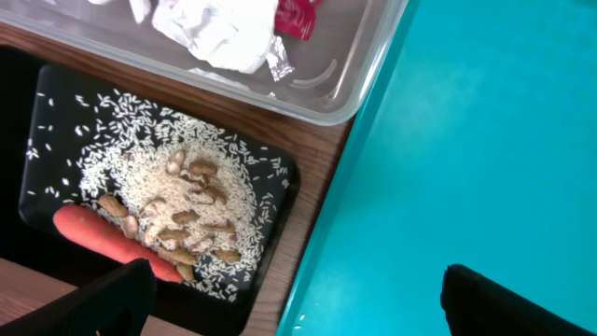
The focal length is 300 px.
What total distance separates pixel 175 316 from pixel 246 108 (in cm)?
20.7

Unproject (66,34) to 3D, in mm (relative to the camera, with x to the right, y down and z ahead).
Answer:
(-181, -105, 233)

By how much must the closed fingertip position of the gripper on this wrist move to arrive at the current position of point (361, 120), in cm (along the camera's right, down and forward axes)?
(5.3, -7.5, 16.2)

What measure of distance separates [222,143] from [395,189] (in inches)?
6.31

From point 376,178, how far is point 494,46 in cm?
14.1

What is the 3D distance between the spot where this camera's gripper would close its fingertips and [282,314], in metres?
0.244

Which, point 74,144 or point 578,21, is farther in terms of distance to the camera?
point 74,144

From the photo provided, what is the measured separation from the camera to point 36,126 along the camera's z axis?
285 mm

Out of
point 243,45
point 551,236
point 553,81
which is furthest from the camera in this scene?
point 551,236

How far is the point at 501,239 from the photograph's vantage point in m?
0.271

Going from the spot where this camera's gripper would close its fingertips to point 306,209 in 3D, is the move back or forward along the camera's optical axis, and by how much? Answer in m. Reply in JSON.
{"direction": "forward", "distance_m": 0.188}

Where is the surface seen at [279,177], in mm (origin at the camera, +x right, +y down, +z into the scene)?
(-19, 8, 276)

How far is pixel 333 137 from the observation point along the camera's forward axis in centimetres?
26.7

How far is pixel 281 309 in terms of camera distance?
1.014 ft

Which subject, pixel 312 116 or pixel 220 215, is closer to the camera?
pixel 312 116

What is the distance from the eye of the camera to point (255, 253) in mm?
294

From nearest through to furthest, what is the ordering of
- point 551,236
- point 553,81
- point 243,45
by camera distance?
point 243,45
point 553,81
point 551,236

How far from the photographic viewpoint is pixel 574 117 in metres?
0.244

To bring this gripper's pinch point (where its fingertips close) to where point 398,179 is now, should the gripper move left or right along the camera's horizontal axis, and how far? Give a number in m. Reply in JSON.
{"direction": "right", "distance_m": 0.088}

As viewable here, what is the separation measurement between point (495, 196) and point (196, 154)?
269 millimetres

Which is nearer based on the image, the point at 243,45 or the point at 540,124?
the point at 243,45

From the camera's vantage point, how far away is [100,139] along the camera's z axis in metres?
0.282

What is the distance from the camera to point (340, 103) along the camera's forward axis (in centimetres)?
25.3

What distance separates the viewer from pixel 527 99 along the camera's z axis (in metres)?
0.245

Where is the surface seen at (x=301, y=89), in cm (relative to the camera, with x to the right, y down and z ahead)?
(0.1, -6.8, 25.6)

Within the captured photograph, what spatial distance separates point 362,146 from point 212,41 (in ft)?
0.476

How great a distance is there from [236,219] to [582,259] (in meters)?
0.314
